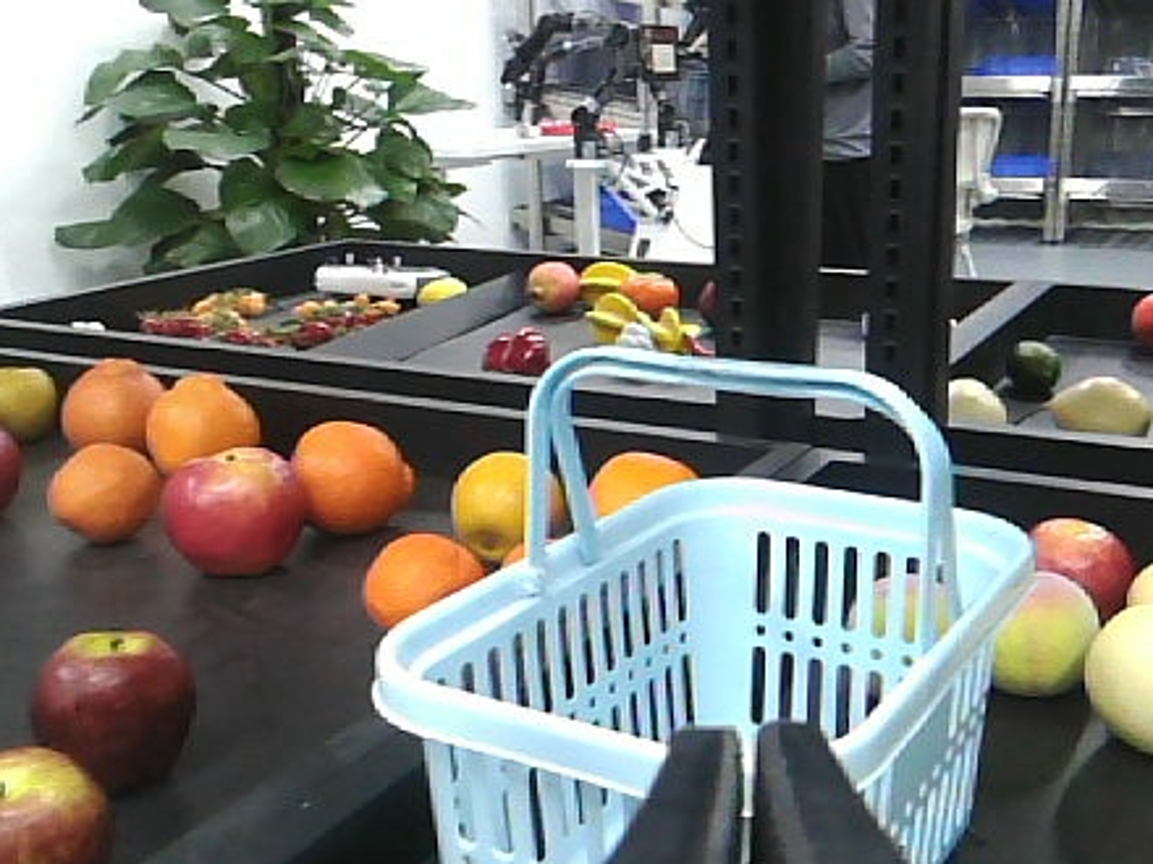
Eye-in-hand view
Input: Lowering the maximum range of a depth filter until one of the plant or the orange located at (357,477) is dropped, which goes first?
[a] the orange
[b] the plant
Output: b
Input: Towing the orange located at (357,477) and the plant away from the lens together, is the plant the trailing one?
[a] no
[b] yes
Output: a
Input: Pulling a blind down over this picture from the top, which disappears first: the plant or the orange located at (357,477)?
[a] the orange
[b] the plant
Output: b
